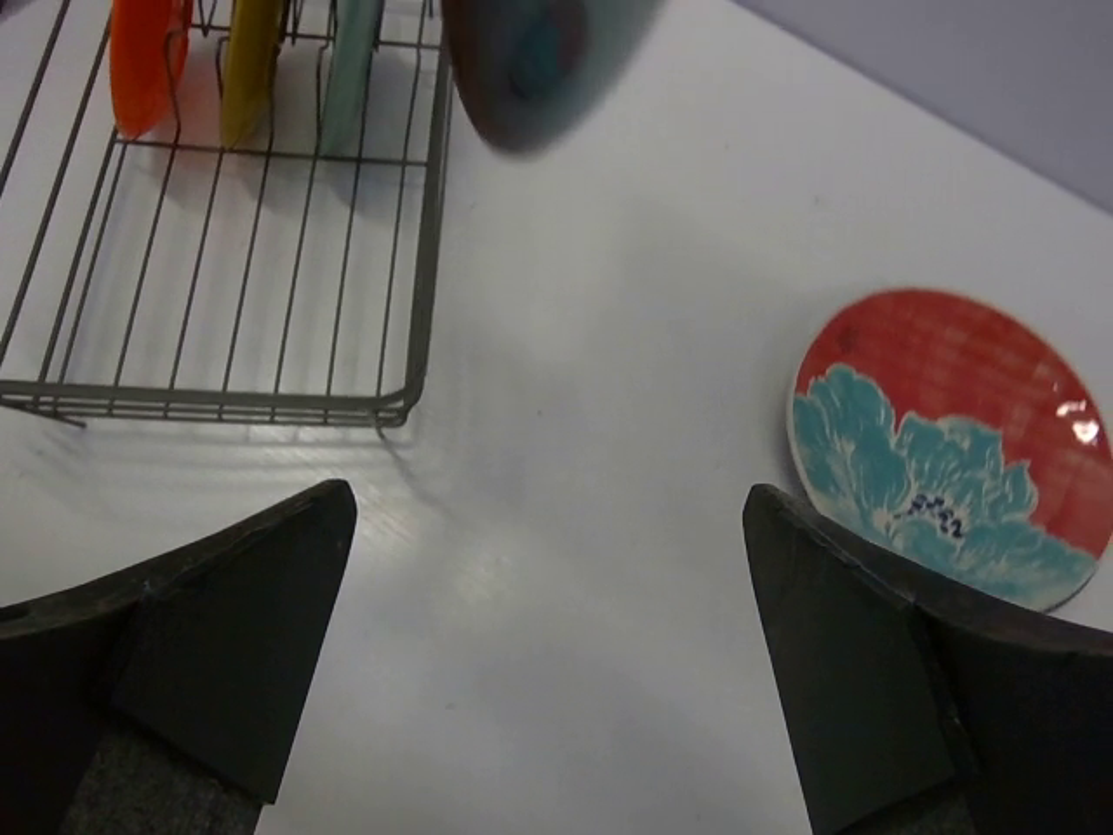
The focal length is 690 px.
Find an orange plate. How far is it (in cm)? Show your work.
Position in the image: (148, 47)
Endpoints: (110, 68), (183, 68)
Size in the image = 183 - 110 = 73 px
Real size ≈ 4.6 cm
Depth = focal length * real size / size in the image = 690 * 4.6 / 73 = 43.5 cm
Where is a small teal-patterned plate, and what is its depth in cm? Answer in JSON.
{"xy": [948, 439], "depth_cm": 44.1}
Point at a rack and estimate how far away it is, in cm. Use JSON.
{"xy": [202, 279], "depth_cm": 44.8}
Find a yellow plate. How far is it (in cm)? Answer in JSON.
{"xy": [249, 56], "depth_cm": 39.7}
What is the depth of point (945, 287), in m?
0.51
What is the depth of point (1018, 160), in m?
0.57
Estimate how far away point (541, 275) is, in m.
0.48
